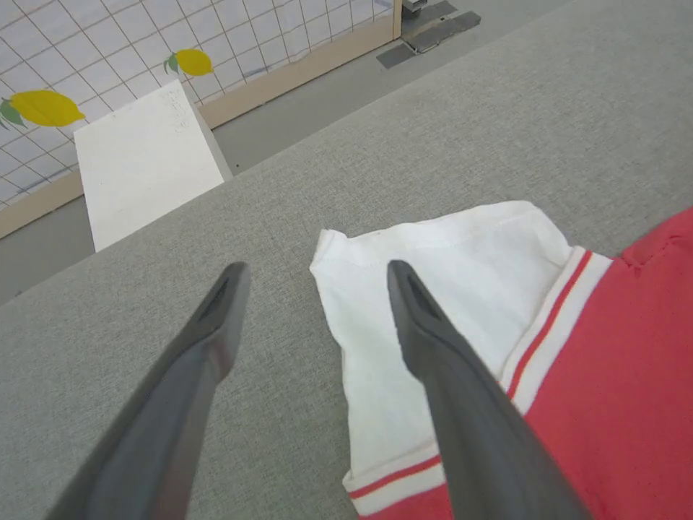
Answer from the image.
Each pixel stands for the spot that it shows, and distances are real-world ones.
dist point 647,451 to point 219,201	26.7 cm
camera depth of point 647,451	15.9 cm
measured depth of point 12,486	17.6 cm
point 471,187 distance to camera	21.9 cm
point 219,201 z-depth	24.6 cm
